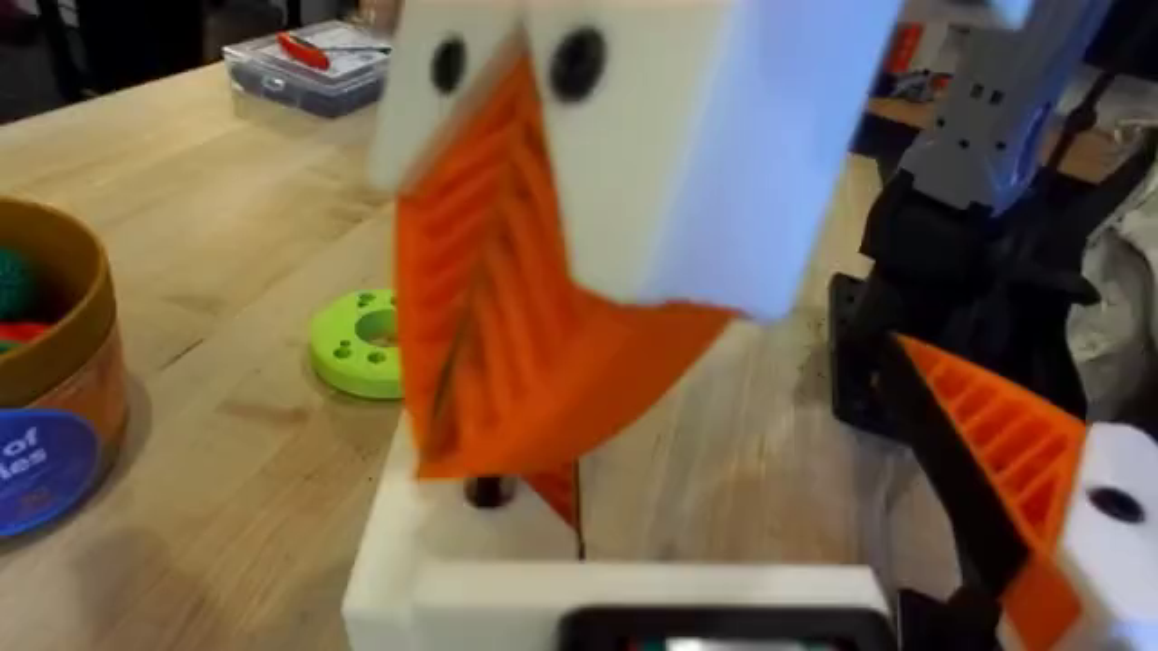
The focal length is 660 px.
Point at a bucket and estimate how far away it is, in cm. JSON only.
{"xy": [62, 371], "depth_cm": 25.0}
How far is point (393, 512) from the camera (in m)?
0.103
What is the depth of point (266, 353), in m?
0.392
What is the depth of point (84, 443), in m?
0.275
